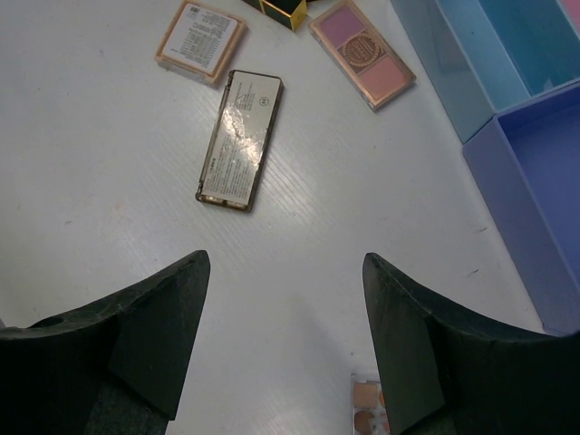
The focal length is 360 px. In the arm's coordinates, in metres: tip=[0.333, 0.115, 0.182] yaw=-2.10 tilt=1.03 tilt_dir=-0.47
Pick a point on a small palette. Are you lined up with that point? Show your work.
Small palette: at (370, 408)
Going straight down, the gripper lands at: (311, 265)
Error right in the image ≈ 0.048 m
Error up in the image ≈ -0.116 m
Image right, in the arm's axes = (cos(yaw), sin(yaw)) = (cos(-2.10), sin(-2.10)) = (-0.505, -0.863)
Image up, in the arm's axes = (-sin(yaw), cos(yaw)) = (0.863, -0.505)
Move = error right × image right + error up × image up = 0.048 × (-0.505, -0.863) + (-0.116) × (0.863, -0.505) = (-0.124, 0.017) m
Target = tip + move = (0.333, 0.115) + (-0.124, 0.017) = (0.209, 0.132) m
Length of the move = √((-0.124)² + 0.017²) = 0.125 m
Lined up (within 0.02 m)? 0.125 ≥ 0.02, so no
